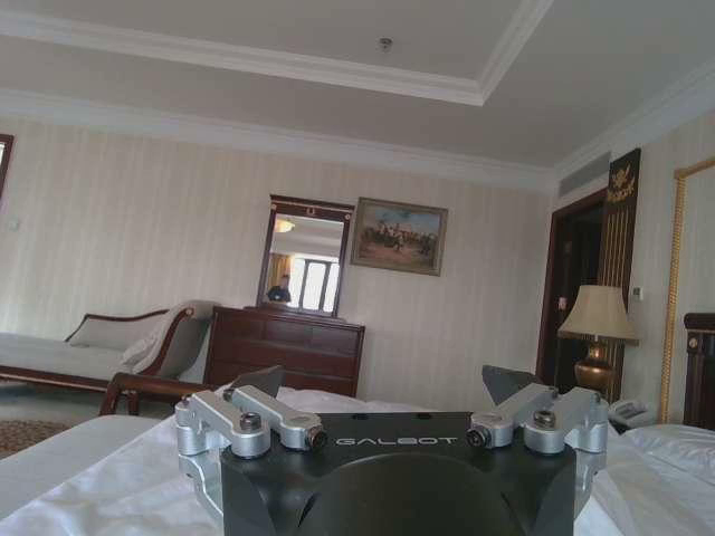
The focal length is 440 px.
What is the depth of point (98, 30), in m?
2.942
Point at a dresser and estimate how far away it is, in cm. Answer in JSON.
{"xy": [318, 351], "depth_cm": 337.1}
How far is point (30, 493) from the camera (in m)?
1.014
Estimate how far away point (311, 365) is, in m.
3.356
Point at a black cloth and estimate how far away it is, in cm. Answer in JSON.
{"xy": [276, 295], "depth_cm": 382.2}
